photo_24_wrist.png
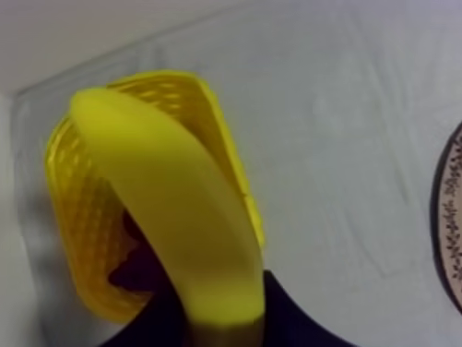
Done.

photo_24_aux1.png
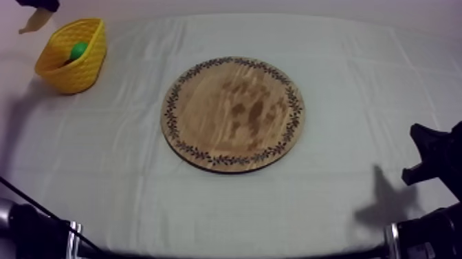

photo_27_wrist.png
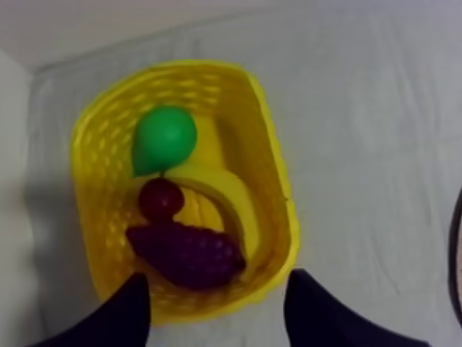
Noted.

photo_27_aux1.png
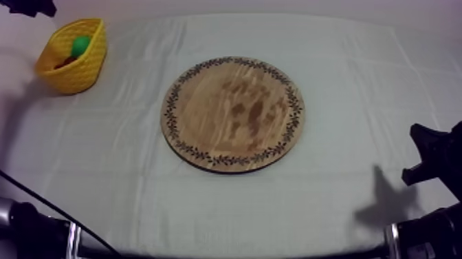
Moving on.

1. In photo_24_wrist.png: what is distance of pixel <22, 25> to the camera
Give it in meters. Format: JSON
{"value_m": 0.358}
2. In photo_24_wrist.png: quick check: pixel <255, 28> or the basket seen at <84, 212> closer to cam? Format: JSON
{"value": "basket seen at <84, 212>"}
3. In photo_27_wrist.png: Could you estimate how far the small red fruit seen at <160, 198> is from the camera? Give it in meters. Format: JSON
{"value_m": 0.373}
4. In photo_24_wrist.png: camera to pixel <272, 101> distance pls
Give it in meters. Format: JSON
{"value_m": 0.432}
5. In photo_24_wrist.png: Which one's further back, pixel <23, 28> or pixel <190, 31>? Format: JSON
{"value": "pixel <190, 31>"}
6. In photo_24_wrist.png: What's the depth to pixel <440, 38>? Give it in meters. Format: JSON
{"value_m": 0.411}
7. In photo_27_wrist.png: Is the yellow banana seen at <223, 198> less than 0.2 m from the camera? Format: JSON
{"value": false}
